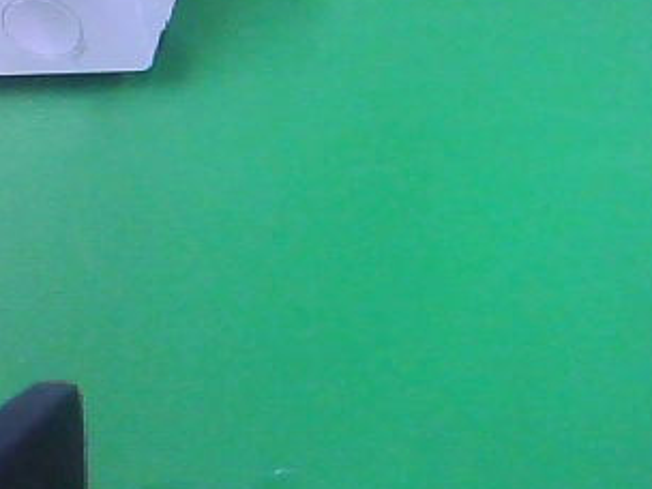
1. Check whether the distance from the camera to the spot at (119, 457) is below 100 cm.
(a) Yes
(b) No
(a)
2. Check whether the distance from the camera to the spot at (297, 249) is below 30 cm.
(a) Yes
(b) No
(b)
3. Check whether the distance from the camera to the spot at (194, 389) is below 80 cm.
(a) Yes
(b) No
(a)
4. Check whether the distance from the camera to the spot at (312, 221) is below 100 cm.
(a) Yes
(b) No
(a)
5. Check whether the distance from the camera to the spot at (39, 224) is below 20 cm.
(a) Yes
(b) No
(b)
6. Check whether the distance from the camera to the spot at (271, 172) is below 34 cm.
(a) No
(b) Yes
(a)
